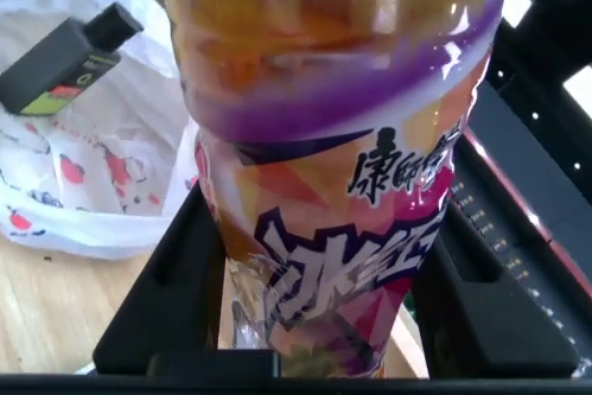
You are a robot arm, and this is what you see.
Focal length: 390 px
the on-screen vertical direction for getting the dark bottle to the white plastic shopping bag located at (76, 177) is down
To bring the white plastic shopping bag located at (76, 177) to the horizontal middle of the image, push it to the right.
